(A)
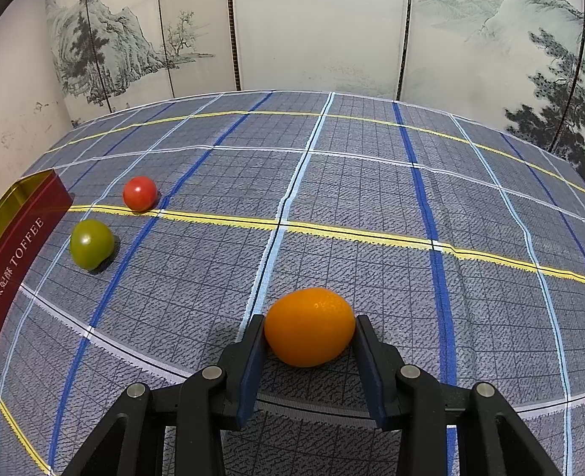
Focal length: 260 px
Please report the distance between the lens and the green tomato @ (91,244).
~0.143 m.
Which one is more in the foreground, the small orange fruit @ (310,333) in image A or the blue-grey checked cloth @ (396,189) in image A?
The small orange fruit.
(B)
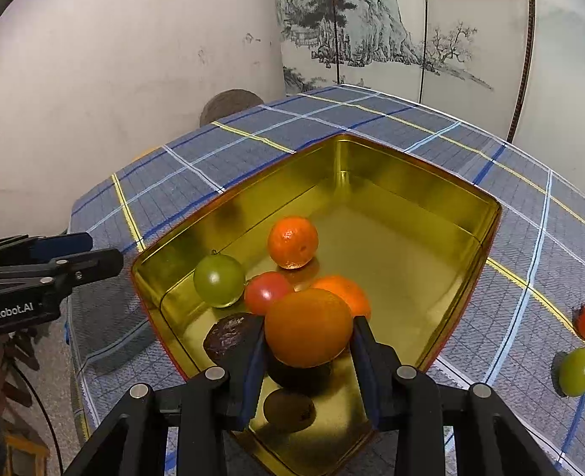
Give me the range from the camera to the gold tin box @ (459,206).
~0.196 m.
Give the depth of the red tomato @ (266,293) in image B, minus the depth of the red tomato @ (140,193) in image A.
-0.029 m.
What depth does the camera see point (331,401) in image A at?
~0.098 m.
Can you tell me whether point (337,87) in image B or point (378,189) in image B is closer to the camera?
Point (378,189) in image B.
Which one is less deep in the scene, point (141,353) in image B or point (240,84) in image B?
Point (141,353) in image B.
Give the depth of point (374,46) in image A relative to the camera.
~0.547 m.
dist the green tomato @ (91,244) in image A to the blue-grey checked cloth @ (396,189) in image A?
~0.236 m.
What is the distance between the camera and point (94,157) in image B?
~1.169 m.
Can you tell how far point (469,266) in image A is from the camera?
~0.143 m.
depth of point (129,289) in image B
~0.204 m.
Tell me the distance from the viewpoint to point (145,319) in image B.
~0.181 m.
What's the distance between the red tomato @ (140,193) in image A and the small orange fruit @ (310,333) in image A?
~0.173 m.
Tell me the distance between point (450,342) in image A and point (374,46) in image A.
~0.741 m.
